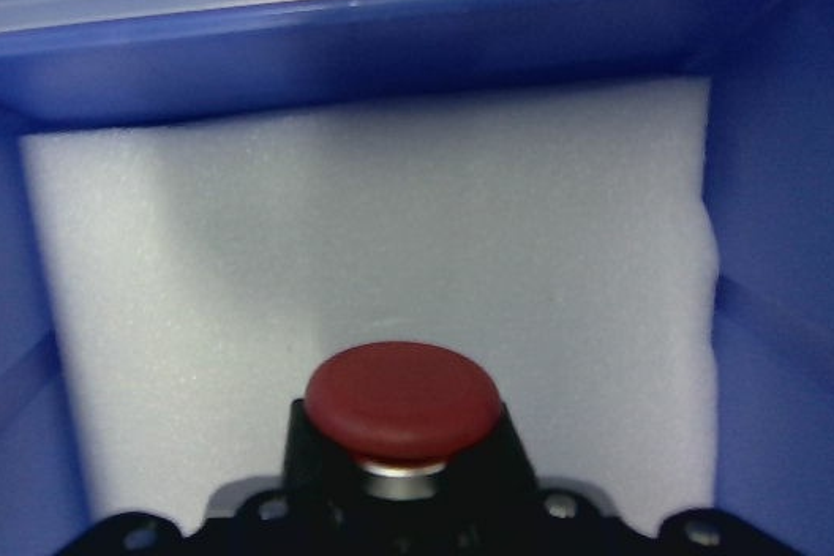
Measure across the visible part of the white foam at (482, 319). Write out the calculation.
True size ≈ 17.0 cm
Endpoints: (61, 356), (711, 299)
Size in pixels = √((711 − 61)² + (356 − 299)²) = 652 px
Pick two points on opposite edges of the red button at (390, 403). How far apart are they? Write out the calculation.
True size ≈ 3.8 cm
Endpoints: (304, 403), (501, 403)
Size in pixels = 501 − 304 = 197 px
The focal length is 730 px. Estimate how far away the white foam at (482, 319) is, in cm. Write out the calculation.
Depth = focal length × true size / size in pixels = 730 × 17.0 / 652 = 19.0 cm
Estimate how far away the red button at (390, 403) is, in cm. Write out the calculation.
Depth = focal length × true size / size in pixels = 730 × 3.8 / 197 = 14.1 cm
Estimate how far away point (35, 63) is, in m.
0.151
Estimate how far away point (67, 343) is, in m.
0.192
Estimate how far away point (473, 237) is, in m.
0.187
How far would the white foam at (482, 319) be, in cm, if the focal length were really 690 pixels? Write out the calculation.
Depth = focal length × true size / size in pixels = 690 × 17.0 / 652 = 18.0 cm
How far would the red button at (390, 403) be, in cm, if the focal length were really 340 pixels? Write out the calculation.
Depth = focal length × true size / size in pixels = 340 × 3.8 / 197 = 6.6 cm
